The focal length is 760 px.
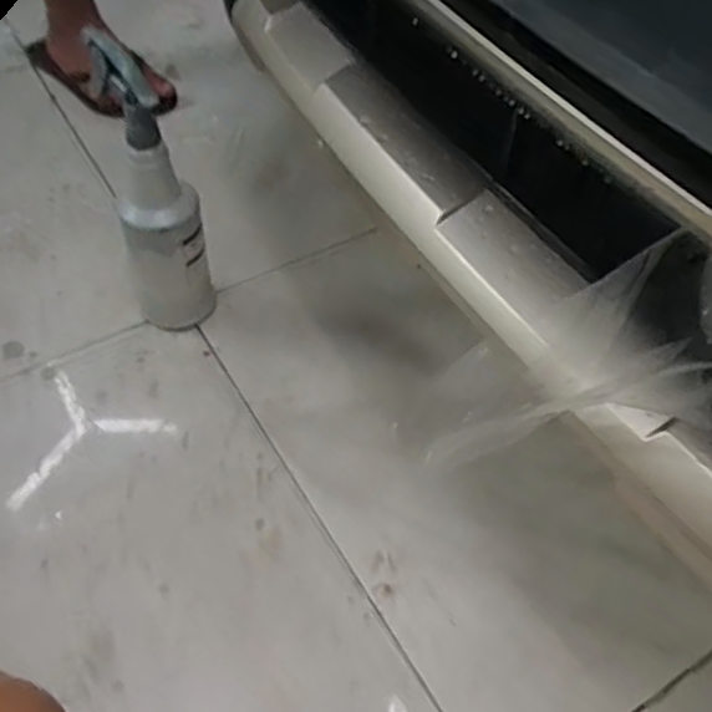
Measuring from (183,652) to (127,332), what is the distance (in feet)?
1.291

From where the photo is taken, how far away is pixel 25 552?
702 mm

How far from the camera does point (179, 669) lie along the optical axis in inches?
25.22

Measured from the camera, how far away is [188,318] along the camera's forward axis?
89.5 cm

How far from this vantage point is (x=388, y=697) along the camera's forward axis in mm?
644

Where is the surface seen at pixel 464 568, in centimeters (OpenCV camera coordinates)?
(10.4, 20.3, 72.2)

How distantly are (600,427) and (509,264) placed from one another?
0.136 m

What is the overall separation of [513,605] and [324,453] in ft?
0.757

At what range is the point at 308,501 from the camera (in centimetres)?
74.8

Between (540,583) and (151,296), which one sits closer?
(540,583)

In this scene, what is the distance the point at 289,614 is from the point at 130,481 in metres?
0.221

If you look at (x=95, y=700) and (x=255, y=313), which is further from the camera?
(x=255, y=313)

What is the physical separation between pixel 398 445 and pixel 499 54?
0.393 meters

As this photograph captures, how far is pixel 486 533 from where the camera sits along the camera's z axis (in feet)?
2.406

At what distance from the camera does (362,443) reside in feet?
2.489

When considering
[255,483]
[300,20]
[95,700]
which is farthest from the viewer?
[255,483]

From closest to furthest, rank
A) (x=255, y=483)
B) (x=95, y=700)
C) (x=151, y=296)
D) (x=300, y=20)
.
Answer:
(x=95, y=700) → (x=300, y=20) → (x=255, y=483) → (x=151, y=296)

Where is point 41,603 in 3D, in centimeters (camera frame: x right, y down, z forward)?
(-27.7, 21.8, 66.7)

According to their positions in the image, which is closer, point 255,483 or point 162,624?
point 162,624

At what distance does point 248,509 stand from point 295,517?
0.157 ft

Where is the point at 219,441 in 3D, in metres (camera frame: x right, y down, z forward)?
(-0.143, 0.089, 0.791)

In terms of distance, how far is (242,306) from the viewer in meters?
0.907

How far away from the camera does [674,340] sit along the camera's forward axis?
358mm
